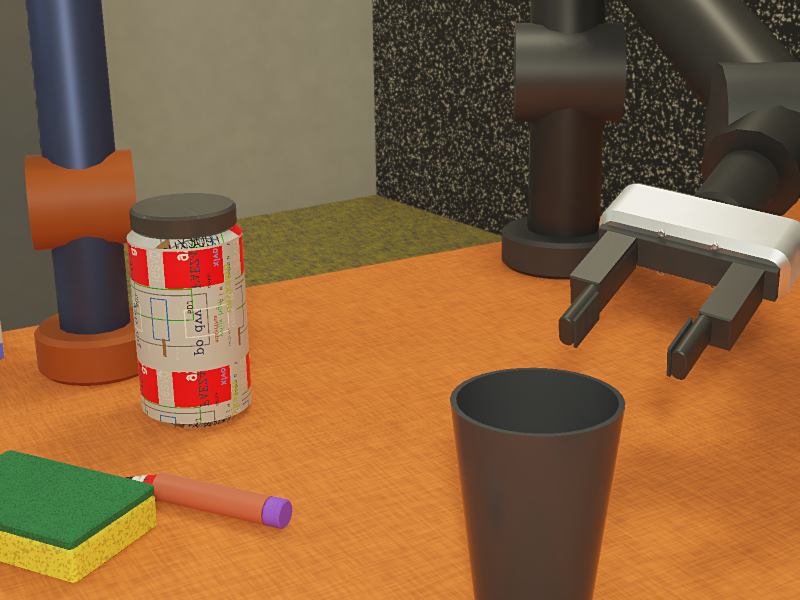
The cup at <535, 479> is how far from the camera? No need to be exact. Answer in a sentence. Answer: As far as I can tell, the cup at <535, 479> is 56 centimetres from the camera.
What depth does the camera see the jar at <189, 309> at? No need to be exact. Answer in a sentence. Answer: Looking through the camera, the jar at <189, 309> is about 80 centimetres away.
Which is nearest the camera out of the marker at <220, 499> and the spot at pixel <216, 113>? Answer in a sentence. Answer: Comparing how far the marker at <220, 499> and the spot at pixel <216, 113> are from the camera, the nearer is the marker at <220, 499>.
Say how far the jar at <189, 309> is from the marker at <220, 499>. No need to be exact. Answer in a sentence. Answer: The distance of the jar at <189, 309> from the marker at <220, 499> is about 15 centimetres.
